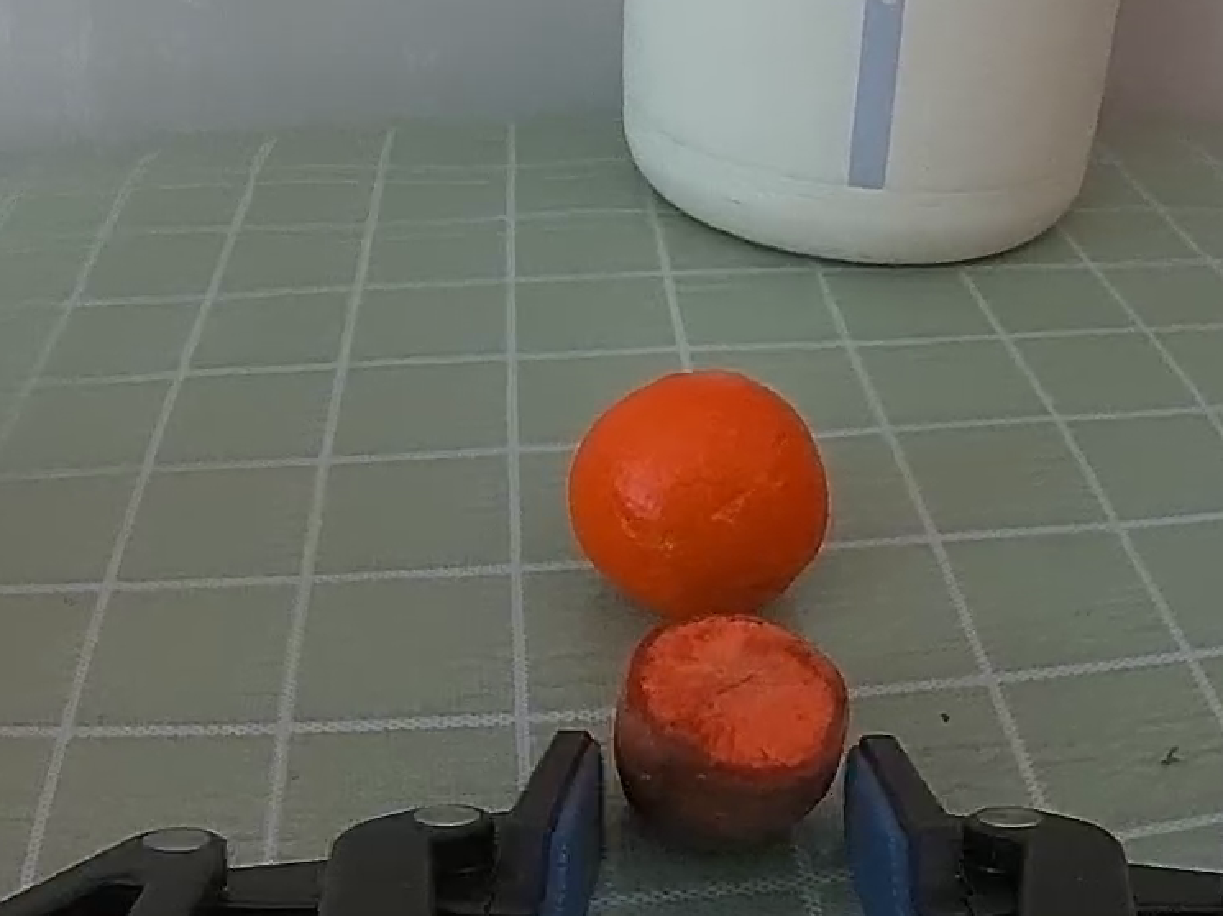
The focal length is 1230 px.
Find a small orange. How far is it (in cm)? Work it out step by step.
Position in the image: (703, 480)
Edge pixels: (568, 504), (826, 481)
Apparent size = √((826 − 568)² + (504 − 481)²) = 259 px
Real size ≈ 3.9 cm
Distance = focal length × real size / apparent size = 1230 × 3.9 / 259 = 18.5 cm
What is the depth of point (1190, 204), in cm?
33.7
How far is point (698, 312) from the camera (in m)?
0.274
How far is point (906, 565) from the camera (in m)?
0.209
